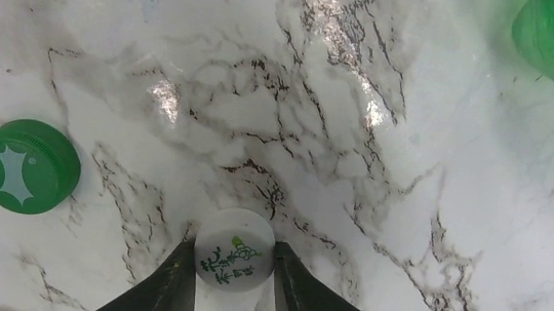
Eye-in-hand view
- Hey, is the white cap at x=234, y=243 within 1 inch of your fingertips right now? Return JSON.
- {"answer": true}
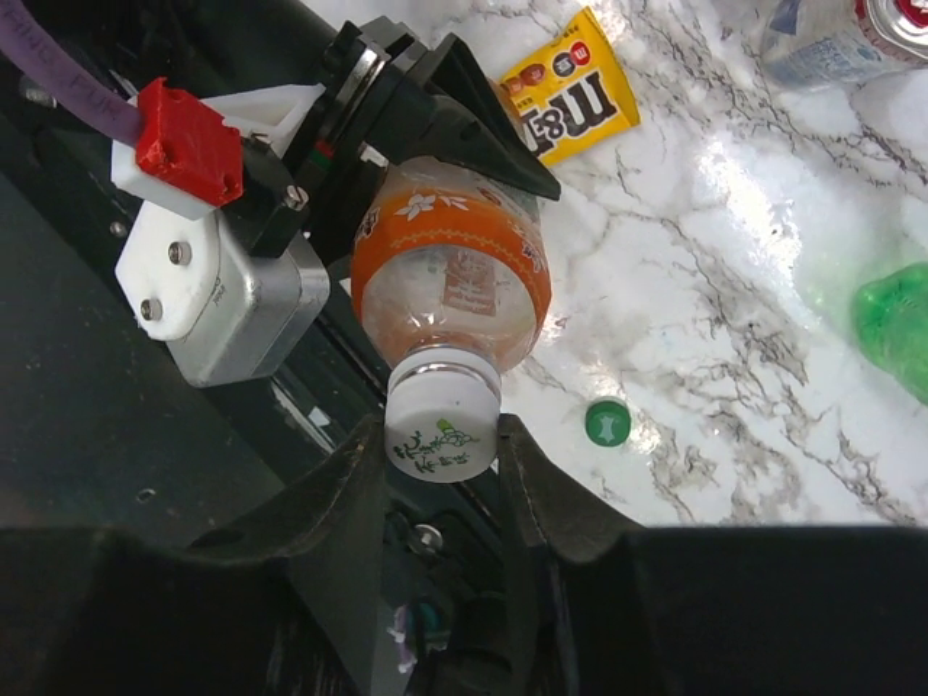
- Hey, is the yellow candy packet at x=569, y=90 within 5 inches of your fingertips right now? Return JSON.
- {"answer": false}
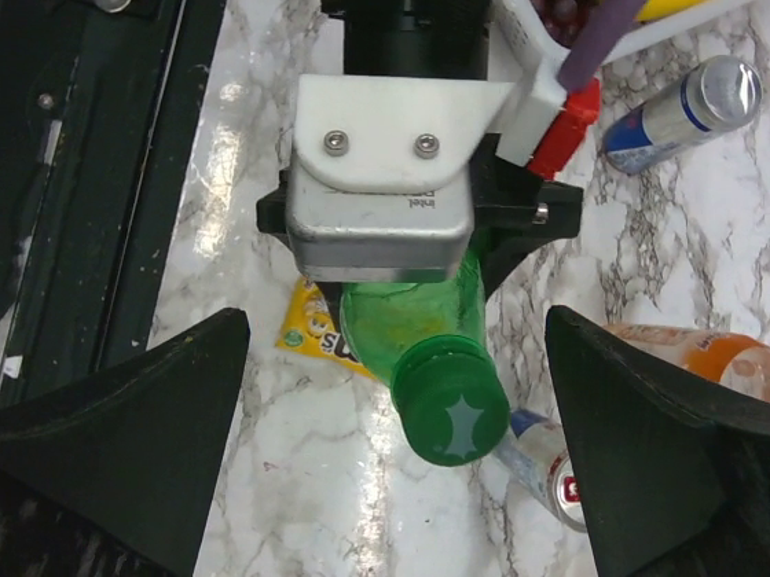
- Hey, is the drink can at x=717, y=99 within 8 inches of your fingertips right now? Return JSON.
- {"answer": false}
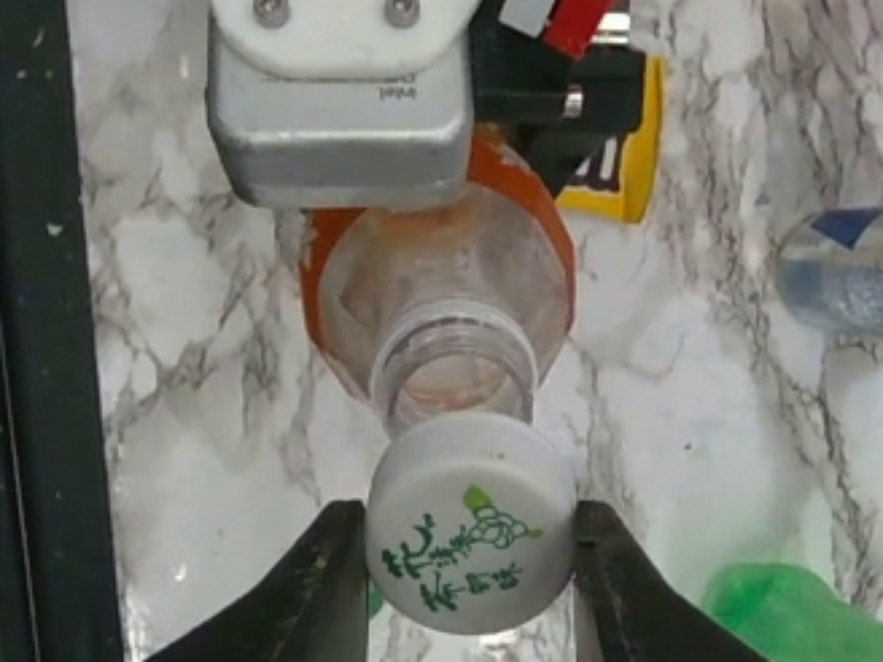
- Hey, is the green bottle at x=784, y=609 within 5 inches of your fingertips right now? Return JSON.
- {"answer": false}
